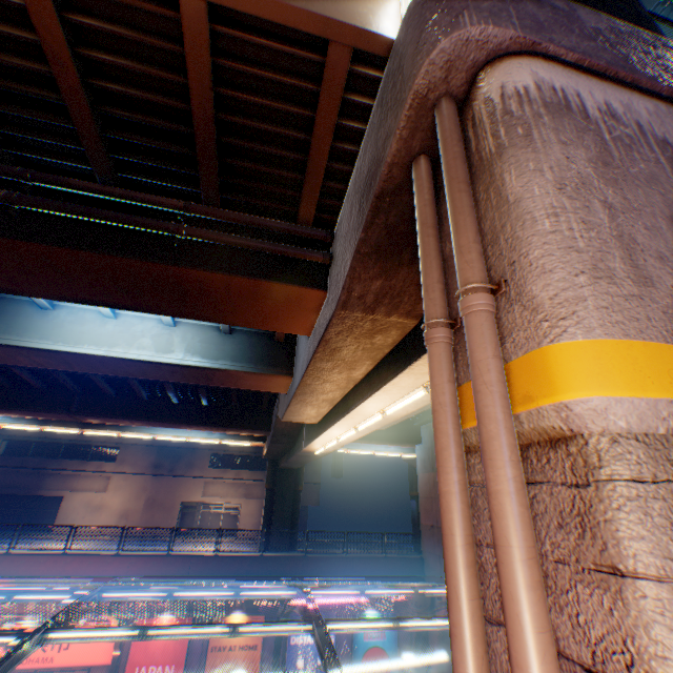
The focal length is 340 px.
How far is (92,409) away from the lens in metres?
19.3

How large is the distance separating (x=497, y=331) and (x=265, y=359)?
381 inches

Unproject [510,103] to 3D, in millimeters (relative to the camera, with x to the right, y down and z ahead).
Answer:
(1433, -1918, 2771)

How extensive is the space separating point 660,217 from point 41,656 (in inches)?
998

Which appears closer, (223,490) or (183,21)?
(183,21)

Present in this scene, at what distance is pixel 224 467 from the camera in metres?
38.9

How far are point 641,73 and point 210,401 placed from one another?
2177 cm

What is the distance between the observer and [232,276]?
617cm

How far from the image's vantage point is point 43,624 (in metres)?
8.58

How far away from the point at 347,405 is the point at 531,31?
26.7 ft

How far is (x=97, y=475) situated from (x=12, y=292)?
37.8m

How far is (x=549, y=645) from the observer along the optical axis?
4.95ft

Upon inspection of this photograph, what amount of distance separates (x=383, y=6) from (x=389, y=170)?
2522mm

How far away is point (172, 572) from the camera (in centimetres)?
1773

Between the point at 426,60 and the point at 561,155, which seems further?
the point at 426,60

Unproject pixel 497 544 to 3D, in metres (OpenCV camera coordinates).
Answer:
(0.83, 1.07, 1.73)

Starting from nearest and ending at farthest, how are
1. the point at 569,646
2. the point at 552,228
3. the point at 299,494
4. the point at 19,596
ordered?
the point at 569,646
the point at 552,228
the point at 19,596
the point at 299,494

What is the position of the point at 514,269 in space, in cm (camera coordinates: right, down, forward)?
(119, -45, 225)

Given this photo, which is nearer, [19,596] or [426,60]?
[426,60]

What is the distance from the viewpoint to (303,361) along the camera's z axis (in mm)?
8883

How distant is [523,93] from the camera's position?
2799mm

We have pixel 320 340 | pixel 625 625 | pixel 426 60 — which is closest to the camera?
pixel 625 625

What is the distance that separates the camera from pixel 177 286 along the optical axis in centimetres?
655
